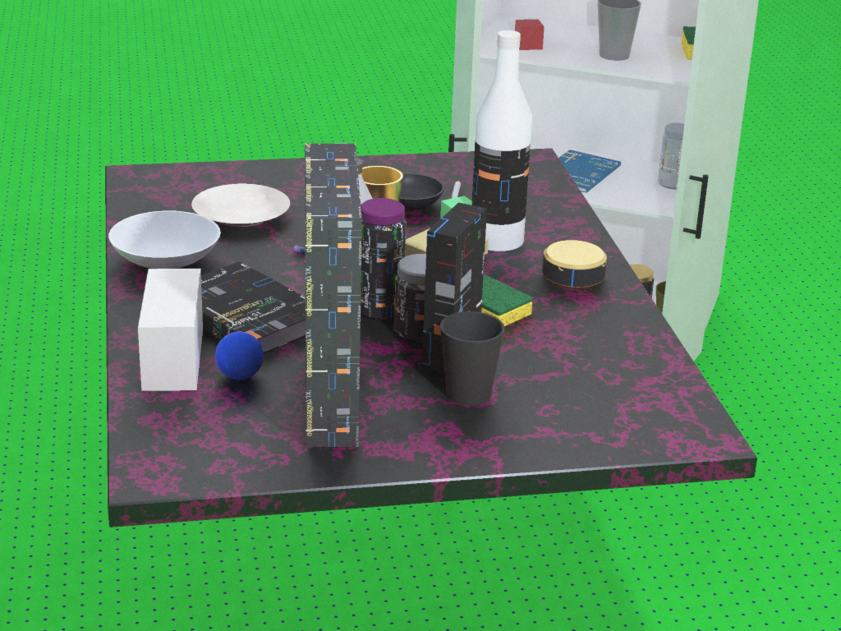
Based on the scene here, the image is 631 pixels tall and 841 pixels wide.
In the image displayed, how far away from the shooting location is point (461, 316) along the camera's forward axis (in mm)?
1839

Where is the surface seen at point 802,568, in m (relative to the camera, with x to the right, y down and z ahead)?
(0.668, 0.441, 2.754)

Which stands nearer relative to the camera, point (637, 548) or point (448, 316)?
point (448, 316)

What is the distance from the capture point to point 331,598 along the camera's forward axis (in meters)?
2.639

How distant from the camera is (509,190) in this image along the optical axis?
215.6cm

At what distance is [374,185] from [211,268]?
24.8 cm

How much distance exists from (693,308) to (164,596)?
1278 mm

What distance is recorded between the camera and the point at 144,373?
182.3 cm

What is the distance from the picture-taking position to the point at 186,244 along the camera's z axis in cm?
217.3

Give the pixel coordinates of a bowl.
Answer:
(164,238)

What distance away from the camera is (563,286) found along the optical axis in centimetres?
210.2

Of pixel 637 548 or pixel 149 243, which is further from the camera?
pixel 637 548

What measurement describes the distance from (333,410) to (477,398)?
0.633ft

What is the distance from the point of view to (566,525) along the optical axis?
2.845 m

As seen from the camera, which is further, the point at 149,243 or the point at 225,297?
the point at 149,243

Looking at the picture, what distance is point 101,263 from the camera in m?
3.721

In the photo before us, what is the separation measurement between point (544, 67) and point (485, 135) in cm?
149.5

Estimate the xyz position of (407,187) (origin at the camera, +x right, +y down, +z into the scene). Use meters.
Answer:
(-0.019, -0.191, 2.359)
